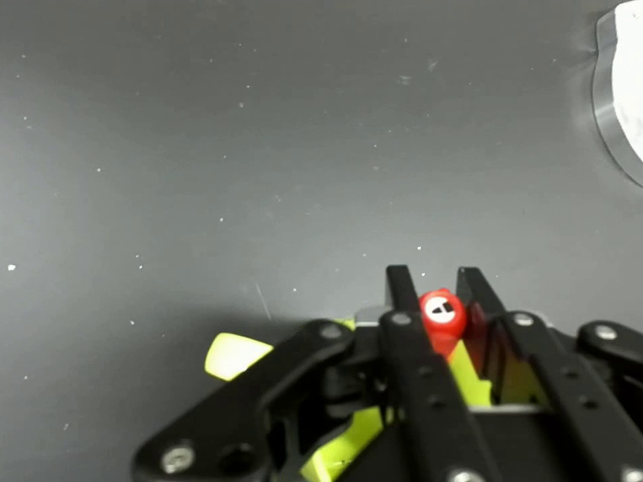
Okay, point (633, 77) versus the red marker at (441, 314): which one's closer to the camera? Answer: The red marker at (441, 314).
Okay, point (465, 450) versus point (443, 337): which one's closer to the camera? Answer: Point (465, 450).
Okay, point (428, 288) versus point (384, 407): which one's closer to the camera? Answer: Point (384, 407).
